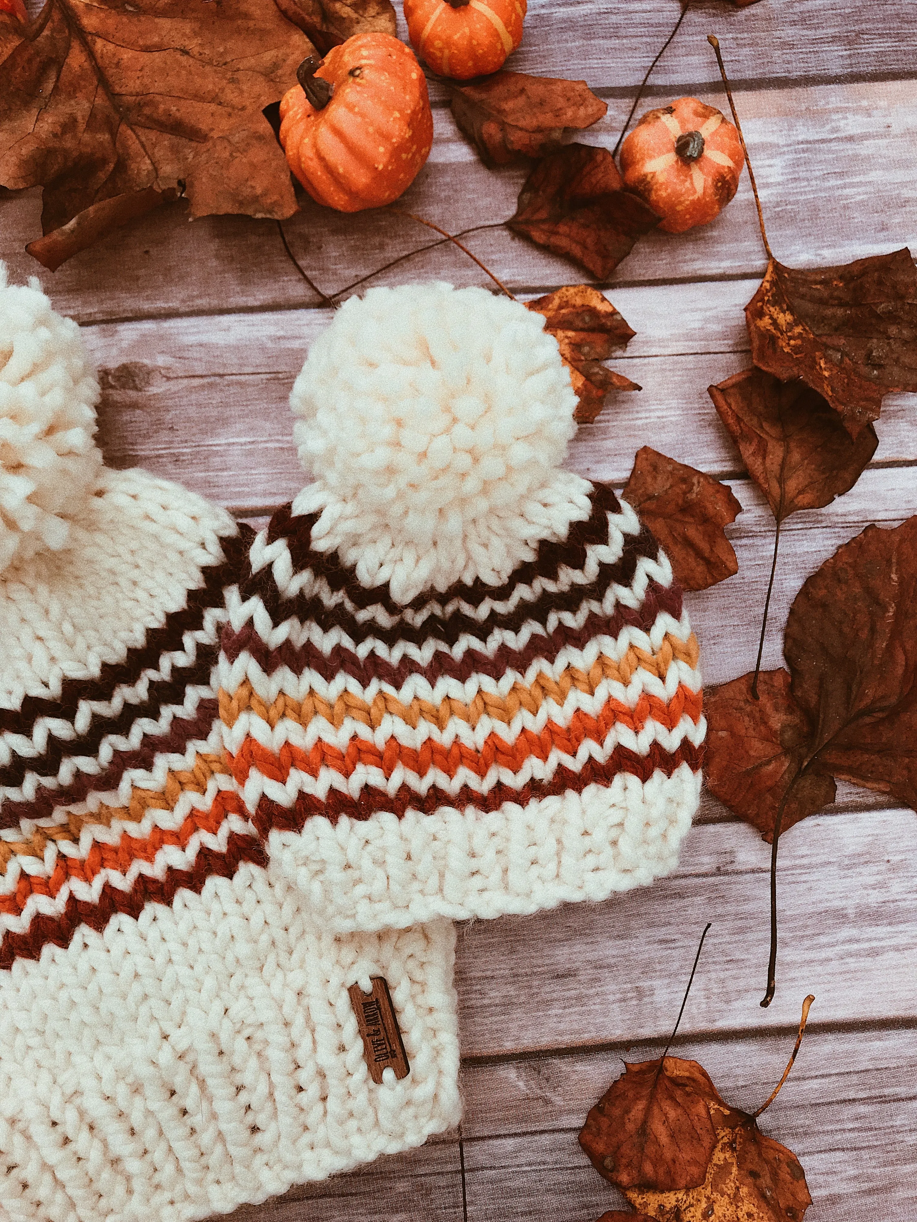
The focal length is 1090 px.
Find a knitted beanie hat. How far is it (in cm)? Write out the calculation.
Position in the image: (454, 636)
Edge pixels: (414, 288), (488, 914)
Size in the image = √((488 − 414)² + (914 − 288)²) = 630 px
True size ≈ 22.5 cm
Depth = focal length × true size ÷ size in the image = 1090 × 22.5 ÷ 630 = 38.9 cm
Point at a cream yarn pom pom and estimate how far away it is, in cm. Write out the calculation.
Position in the image: (437, 438)
Edge pixels: (419, 286), (451, 582)
Size in the image = √((451 − 419)² + (582 − 286)²) = 298 px
True size ≈ 9.7 cm
Depth = focal length × true size ÷ size in the image = 1090 × 9.7 ÷ 298 = 35.5 cm
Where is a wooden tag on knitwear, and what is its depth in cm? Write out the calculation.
Position in the image: (379, 1029)
Edge pixels: (371, 978), (398, 1078)
Size in the image = √((398 − 371)² + (1078 − 978)²) = 104 px
True size ≈ 3.9 cm
Depth = focal length × true size ÷ size in the image = 1090 × 3.9 ÷ 104 = 40.9 cm
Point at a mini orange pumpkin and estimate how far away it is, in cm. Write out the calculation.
Position in the image: (357, 124)
Edge pixels: (335, 207), (382, 34)
Size in the image = √((382 − 335)² + (207 − 34)²) = 179 px
True size ≈ 6.8 cm
Depth = focal length × true size ÷ size in the image = 1090 × 6.8 ÷ 179 = 41.4 cm
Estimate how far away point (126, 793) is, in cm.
40.4
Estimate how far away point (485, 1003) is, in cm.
44.9
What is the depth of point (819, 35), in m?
0.46
